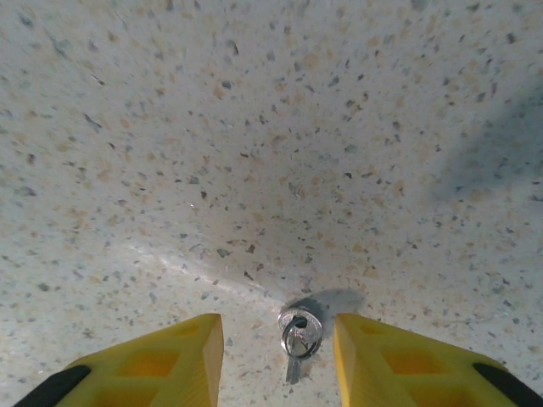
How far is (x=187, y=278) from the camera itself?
11.8 cm

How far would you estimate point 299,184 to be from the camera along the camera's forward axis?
10.6 cm

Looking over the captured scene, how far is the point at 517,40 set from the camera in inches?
3.60

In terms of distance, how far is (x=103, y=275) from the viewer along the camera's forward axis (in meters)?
0.120

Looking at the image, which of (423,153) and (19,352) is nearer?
(423,153)

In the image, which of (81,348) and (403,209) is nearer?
(403,209)

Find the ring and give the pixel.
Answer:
(297, 337)

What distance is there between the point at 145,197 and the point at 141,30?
5.1cm

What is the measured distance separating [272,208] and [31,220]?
0.282 ft

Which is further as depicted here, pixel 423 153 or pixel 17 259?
pixel 17 259

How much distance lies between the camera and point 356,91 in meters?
0.098

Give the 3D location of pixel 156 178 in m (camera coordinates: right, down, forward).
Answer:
(-0.038, -0.009, 0.109)

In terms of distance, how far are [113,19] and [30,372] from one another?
0.139 metres

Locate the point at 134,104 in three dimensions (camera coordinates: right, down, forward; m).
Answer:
(-0.043, -0.032, 0.103)

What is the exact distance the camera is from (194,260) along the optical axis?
11.6 cm

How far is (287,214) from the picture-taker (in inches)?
4.30

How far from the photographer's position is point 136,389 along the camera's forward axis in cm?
6.0

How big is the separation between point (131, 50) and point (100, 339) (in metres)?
0.106

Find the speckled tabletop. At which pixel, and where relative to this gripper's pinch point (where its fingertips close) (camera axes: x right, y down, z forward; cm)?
[254, 127], offset (-0.7, -5.9, 1.0)
